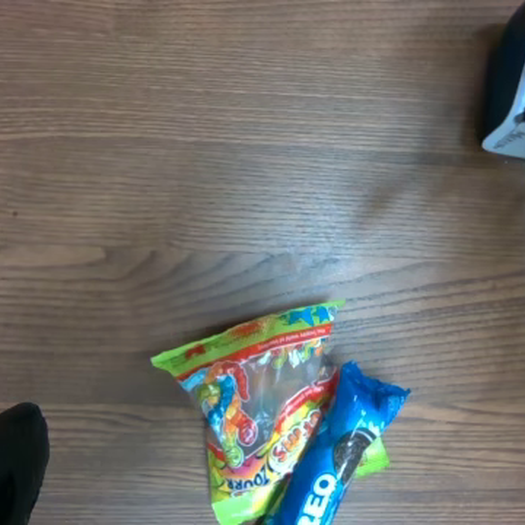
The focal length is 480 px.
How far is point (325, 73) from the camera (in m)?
0.398
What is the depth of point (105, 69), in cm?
37.9
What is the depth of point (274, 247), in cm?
39.0
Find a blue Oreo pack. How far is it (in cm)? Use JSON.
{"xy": [369, 400], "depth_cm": 34.2}
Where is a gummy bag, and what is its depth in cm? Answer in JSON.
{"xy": [255, 372], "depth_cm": 32.9}
